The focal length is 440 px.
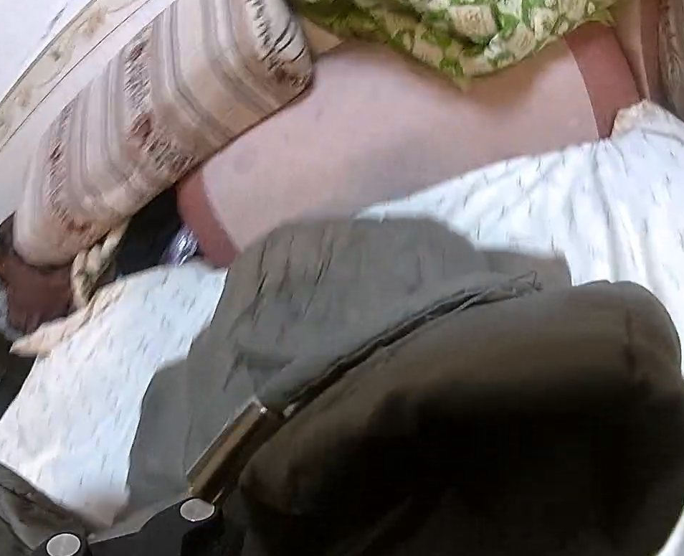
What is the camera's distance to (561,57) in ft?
1.703

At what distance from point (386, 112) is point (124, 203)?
1.645ft

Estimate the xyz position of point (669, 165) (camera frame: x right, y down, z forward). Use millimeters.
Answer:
(414, -149, 431)

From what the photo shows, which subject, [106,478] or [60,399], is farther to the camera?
[60,399]

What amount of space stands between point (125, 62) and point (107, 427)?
0.679m

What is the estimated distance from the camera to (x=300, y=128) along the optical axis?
65.7 cm

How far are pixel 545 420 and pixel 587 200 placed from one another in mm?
488

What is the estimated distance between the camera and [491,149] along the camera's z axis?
1.954 feet

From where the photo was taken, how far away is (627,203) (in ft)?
1.395

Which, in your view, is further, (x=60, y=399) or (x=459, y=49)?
(x=60, y=399)

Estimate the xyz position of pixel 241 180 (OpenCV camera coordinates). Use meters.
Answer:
(-0.163, -0.161, 0.698)

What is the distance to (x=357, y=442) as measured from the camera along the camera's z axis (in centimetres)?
7.2

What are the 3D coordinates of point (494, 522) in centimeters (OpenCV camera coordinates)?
(2.5, 3.8, 6.0)

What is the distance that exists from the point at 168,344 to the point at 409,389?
654 mm

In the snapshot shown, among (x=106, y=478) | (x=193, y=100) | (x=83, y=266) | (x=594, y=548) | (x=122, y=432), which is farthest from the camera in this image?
(x=83, y=266)

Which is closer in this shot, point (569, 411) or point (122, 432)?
point (569, 411)

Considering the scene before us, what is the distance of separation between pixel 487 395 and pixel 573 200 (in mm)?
492

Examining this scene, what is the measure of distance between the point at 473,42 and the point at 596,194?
9.56 inches

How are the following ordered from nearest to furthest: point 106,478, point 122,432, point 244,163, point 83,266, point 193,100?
point 106,478 → point 122,432 → point 193,100 → point 244,163 → point 83,266

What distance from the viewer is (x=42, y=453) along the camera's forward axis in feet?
1.974

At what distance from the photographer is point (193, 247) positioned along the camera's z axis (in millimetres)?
843

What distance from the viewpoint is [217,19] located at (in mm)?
587

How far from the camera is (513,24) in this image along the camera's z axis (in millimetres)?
426
